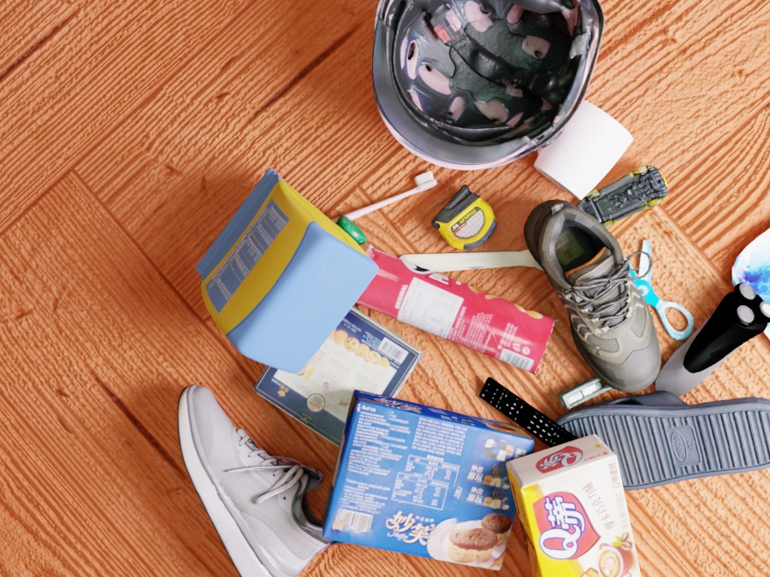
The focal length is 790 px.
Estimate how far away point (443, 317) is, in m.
0.863
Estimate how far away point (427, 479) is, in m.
0.844
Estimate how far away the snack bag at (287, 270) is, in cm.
86.8
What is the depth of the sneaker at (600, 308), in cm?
84.0
